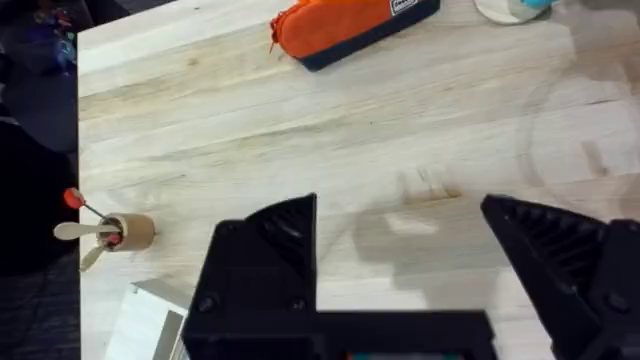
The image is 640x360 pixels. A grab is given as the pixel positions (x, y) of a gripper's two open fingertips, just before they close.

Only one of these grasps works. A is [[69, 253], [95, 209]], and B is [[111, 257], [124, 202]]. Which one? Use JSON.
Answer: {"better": "A", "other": "finger_hits_object"}

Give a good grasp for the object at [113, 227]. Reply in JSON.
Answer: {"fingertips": [[107, 206], [128, 254]]}

